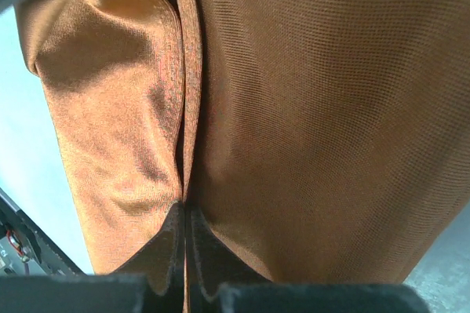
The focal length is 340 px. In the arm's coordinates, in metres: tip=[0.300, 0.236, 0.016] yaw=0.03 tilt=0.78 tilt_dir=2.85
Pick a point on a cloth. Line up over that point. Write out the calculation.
Cloth: pixel (298, 106)
Going straight down, the gripper lands at: (188, 207)
Gap right in the picture ≈ 0.040 m
Gap up in the picture ≈ 0.065 m
Picture right, in the arm's axes = (cos(yaw), sin(yaw)) = (cos(0.03), sin(0.03)) = (1.000, 0.030)
Picture up, in the arm's axes = (-sin(yaw), cos(yaw)) = (-0.030, 1.000)
Move = gap right * picture right + gap up * picture up = 0.040 * (1.000, 0.030) + 0.065 * (-0.030, 1.000) = (0.038, 0.066) m
Goal = tip + move = (0.300, 0.236) + (0.038, 0.066) = (0.338, 0.302) m
Distance to move = sqrt(0.038^2 + 0.066^2) = 0.076 m
Lined up already (within 0.02 m)? 0.076 >= 0.02, so no
